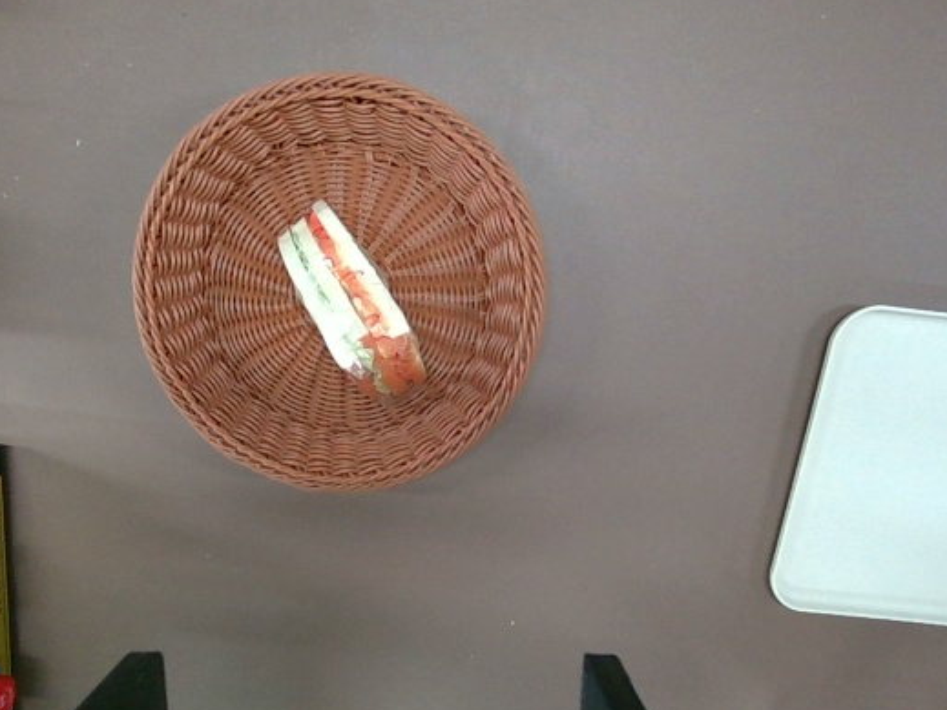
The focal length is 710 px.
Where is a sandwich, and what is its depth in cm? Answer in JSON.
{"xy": [353, 325], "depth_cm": 45.1}
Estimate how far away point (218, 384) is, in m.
0.549
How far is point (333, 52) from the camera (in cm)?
50.8
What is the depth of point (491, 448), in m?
0.586
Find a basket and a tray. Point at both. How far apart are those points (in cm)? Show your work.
Basket: pixel (208, 376), depth ≈ 54.6 cm
Tray: pixel (911, 466), depth ≈ 58.6 cm
Offset in the image plane ≈ 57.6 cm
Depth offset = 58.6 - 54.6 = 4.0 cm
Distance = √(offset in the image plane² + depth offset²) = √(57.6² + 4.0²) = 57.7 cm
